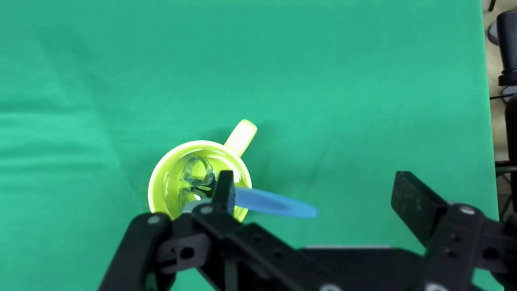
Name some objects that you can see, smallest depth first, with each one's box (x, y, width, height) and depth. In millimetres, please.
yellow-green mug: [148, 120, 109, 101], 271 mm
blue scissors: [179, 156, 139, 62], 298 mm

